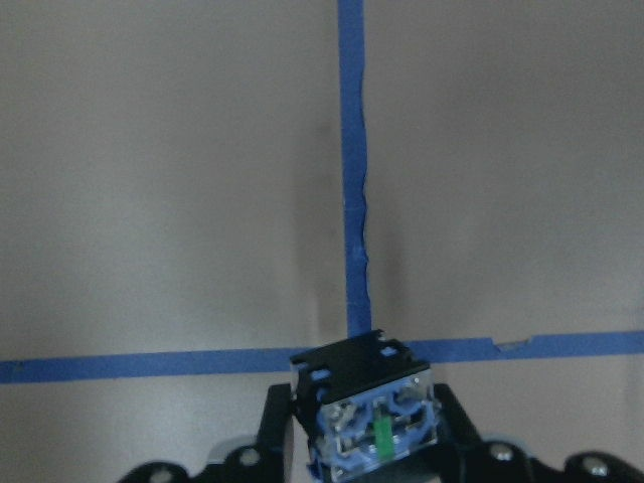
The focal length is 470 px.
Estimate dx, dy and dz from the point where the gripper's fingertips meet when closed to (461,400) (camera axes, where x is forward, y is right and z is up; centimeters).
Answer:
(3.0, 4.4, -0.7)

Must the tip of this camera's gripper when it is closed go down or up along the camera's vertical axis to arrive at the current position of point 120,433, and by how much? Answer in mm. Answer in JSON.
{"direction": "down", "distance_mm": 20}

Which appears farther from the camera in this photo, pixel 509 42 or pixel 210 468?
pixel 509 42

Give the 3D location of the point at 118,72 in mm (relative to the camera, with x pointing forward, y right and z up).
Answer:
(176, -78, 64)

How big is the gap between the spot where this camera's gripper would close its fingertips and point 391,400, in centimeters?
3.5

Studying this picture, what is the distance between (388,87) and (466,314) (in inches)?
3.71

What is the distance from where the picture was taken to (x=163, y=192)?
181mm

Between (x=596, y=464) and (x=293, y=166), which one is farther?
(x=293, y=166)

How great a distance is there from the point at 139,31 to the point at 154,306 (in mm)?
105

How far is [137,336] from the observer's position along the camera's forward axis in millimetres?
186

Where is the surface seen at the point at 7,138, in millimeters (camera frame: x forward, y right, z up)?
(178, -121, 40)

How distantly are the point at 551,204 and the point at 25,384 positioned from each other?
222mm

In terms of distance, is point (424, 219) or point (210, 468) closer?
point (210, 468)

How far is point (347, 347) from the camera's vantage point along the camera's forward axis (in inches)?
5.86

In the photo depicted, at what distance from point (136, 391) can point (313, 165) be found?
115 millimetres

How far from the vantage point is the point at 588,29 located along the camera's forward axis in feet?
0.581

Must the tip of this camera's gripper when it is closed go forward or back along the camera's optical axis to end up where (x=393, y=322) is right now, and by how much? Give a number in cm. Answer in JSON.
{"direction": "forward", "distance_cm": 2.6}

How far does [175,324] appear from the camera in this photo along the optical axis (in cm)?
18.6

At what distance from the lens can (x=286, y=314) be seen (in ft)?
0.609

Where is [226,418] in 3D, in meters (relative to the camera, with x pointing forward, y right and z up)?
(0.189, -0.039, -0.071)

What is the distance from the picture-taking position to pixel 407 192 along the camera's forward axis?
0.597 ft

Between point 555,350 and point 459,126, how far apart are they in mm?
98

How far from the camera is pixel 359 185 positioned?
0.596 feet

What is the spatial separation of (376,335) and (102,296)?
109mm

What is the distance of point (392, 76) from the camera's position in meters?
0.178
